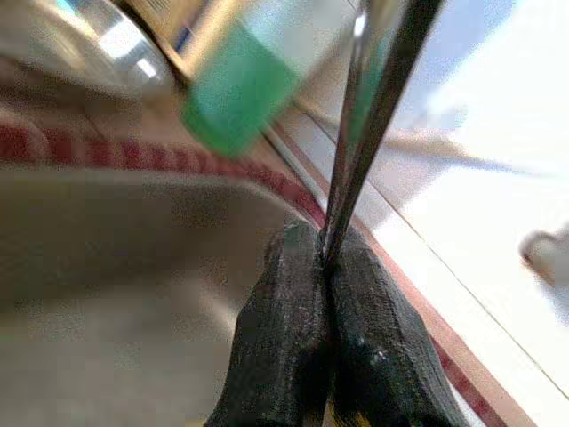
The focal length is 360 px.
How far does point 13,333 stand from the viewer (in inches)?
8.92

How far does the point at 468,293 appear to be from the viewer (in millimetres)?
346

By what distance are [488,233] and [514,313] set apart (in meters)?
0.08

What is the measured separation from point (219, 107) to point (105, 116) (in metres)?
0.08

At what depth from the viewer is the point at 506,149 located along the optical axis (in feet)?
1.07

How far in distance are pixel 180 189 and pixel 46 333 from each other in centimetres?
13.3

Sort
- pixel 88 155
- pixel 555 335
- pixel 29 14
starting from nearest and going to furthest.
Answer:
pixel 88 155
pixel 29 14
pixel 555 335

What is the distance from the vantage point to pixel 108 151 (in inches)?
7.72

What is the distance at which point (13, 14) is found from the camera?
0.690 ft

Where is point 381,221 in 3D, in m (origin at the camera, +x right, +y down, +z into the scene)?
(0.109, 0.012, 0.386)

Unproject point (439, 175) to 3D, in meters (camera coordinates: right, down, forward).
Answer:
(0.159, -0.035, 0.356)

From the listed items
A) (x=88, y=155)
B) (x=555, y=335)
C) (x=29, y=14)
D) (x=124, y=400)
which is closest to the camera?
(x=88, y=155)

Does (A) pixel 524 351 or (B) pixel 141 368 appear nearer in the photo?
(B) pixel 141 368

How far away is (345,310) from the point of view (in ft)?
0.21

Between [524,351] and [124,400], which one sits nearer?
[124,400]

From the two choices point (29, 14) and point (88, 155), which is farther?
point (29, 14)

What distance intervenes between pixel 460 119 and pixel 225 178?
239 mm

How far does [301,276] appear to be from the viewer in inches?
2.64

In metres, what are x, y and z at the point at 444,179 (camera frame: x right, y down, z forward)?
(0.163, -0.032, 0.353)

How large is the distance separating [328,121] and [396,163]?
0.298ft

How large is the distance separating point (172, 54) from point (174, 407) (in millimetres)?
278

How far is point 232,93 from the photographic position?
25.2cm

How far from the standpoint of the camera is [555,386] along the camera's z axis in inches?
12.36
